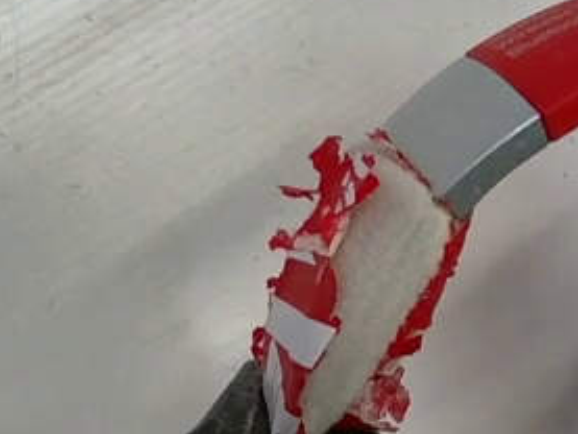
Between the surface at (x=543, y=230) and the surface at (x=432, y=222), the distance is 16.4 centimetres.
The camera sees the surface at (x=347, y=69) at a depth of 22.2 centimetres.
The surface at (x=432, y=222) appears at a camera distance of 9.3 centimetres.
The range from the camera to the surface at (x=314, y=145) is 22.0 centimetres.
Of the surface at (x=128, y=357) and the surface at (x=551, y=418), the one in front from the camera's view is the surface at (x=128, y=357).
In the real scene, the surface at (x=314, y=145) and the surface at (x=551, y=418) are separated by 11.7 centimetres, point to point.
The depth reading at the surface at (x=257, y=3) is 21.4 centimetres.
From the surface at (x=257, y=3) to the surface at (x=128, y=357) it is 9.6 centimetres.
